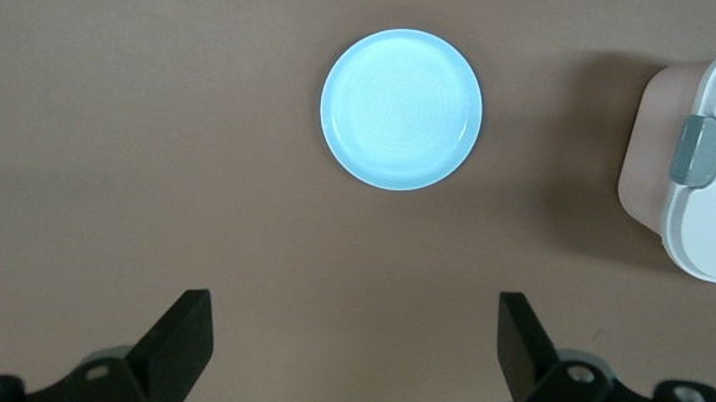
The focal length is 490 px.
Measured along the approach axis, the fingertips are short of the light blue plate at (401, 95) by 414mm.
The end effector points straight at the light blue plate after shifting 29mm to the right and 73mm up.
